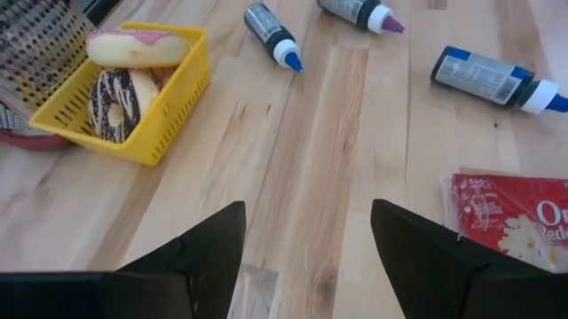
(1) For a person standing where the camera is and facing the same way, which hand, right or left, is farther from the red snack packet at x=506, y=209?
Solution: left
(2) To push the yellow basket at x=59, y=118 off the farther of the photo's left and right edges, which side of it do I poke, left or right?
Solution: left
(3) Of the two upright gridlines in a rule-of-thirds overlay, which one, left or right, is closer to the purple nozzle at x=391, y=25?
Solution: right
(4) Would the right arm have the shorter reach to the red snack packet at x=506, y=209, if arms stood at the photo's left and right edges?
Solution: yes
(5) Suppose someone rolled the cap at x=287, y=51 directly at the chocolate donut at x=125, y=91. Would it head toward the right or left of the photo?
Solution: left
